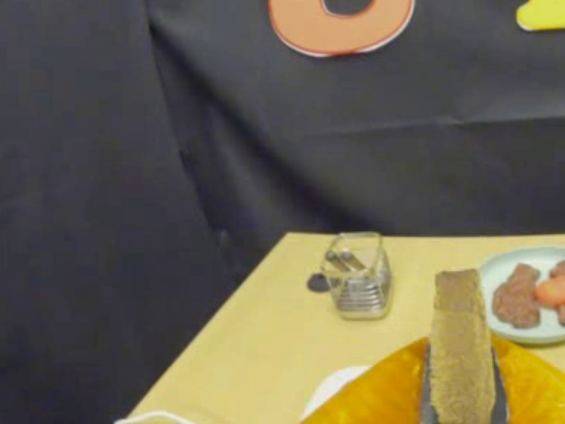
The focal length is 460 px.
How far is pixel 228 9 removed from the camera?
789 millimetres

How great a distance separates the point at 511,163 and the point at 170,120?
26.42 inches

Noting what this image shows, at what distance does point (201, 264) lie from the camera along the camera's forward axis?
994 mm

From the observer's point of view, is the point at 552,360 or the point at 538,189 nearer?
the point at 552,360

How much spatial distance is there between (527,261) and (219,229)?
2.145 feet

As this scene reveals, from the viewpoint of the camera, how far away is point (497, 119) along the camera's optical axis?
2.308 feet

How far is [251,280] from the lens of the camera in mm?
793

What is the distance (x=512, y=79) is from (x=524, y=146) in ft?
0.46

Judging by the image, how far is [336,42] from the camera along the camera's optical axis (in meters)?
0.75

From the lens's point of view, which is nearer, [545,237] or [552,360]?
[552,360]

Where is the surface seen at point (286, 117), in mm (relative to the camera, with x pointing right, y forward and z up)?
(3, 843, 196)

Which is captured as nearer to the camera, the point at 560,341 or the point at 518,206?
the point at 560,341

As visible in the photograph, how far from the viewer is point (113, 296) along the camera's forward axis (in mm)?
834

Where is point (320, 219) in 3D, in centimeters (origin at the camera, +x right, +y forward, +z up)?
(7.6, 93.5, -1.6)

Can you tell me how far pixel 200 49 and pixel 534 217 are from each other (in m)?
0.73

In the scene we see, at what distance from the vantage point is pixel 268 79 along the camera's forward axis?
0.82m

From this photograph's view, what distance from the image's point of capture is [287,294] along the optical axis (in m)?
0.73
